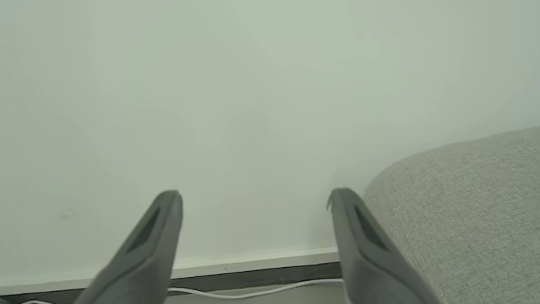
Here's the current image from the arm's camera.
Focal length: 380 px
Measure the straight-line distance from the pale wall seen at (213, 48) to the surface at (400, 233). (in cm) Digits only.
33.6
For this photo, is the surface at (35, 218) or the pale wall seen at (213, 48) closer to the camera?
pale wall seen at (213, 48)
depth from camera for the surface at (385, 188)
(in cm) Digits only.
39.3
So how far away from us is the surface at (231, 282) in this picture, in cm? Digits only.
69.8
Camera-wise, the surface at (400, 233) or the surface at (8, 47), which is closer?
surface at (400, 233)
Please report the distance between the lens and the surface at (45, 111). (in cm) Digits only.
55.6
